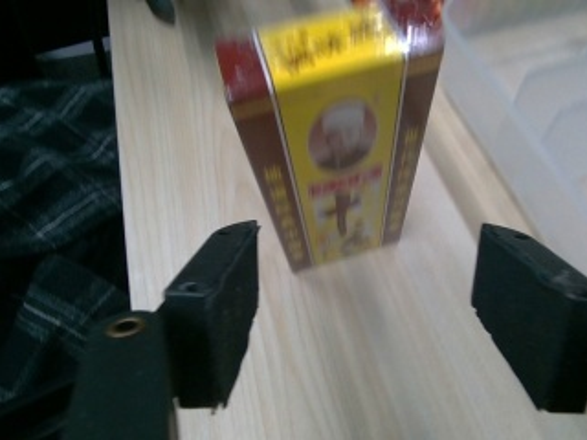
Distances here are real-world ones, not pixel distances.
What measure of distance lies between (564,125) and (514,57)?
4.74 inches

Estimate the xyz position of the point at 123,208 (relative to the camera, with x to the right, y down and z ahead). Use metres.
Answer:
(-0.098, -0.007, 0.240)

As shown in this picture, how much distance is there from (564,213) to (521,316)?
11.2 centimetres

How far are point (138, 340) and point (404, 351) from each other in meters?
0.143

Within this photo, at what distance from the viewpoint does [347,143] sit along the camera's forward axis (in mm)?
127

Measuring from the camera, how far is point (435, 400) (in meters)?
0.167

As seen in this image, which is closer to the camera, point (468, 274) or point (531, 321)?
point (531, 321)

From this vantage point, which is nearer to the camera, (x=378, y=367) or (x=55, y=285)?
(x=378, y=367)

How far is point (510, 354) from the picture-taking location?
8.2cm

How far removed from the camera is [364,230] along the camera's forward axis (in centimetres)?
18.2

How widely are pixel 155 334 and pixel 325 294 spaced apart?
0.138 meters

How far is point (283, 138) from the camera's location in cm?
11.8

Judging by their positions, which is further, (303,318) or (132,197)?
(132,197)

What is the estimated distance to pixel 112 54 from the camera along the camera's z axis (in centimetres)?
31.6

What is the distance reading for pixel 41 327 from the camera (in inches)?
9.63

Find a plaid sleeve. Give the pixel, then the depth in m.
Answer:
(22, 184), 0.277 m

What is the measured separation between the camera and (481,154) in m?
0.225

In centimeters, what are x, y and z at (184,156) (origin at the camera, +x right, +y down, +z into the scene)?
(-6.7, -3.9, 25.4)

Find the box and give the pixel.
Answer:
(338, 138)
